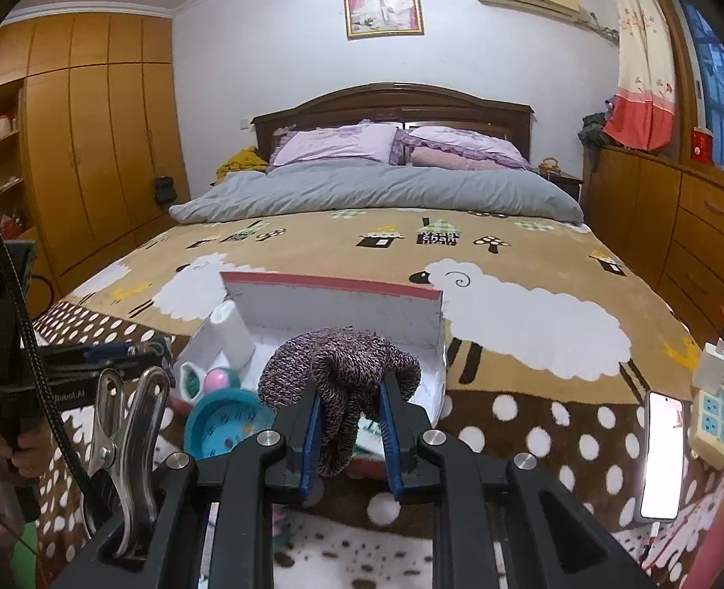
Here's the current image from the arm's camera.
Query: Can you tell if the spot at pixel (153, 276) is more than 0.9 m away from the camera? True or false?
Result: false
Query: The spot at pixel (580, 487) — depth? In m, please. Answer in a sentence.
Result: From the lens, the spot at pixel (580, 487) is about 0.17 m away.
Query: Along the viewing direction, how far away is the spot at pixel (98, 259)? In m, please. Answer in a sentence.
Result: The spot at pixel (98, 259) appears at a camera distance of 1.60 m.
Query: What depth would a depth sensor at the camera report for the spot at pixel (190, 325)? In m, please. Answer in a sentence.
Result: By my estimate, the spot at pixel (190, 325) is 0.43 m from the camera.
